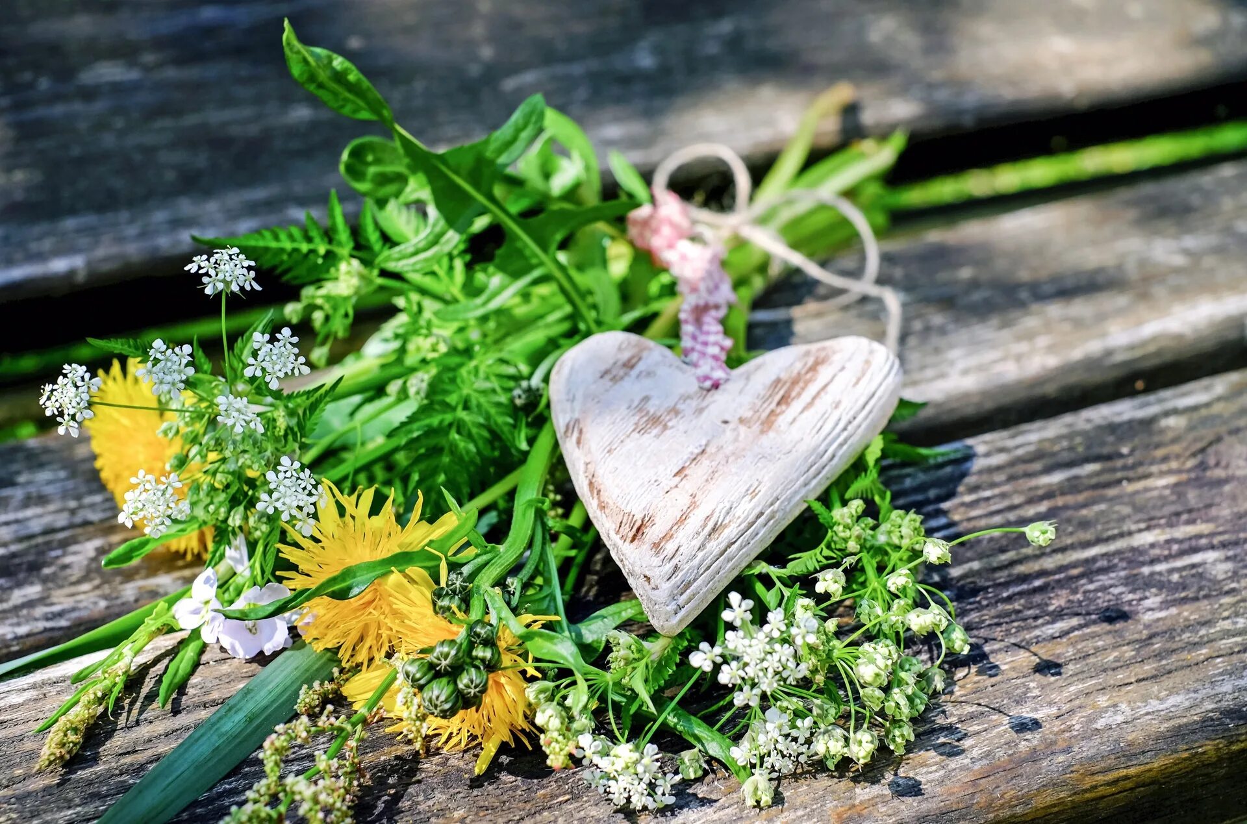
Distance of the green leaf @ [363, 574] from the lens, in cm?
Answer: Approximately 22.5 centimetres
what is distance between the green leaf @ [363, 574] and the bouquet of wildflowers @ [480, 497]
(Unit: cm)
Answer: Approximately 4.5 centimetres
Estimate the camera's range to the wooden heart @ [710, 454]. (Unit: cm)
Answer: Approximately 25.0 centimetres
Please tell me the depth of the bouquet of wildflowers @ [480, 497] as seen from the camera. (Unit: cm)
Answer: Approximately 26.5 centimetres
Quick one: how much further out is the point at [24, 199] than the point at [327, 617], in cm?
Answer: Approximately 14.8 centimetres
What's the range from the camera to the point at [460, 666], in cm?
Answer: Approximately 21.6 centimetres
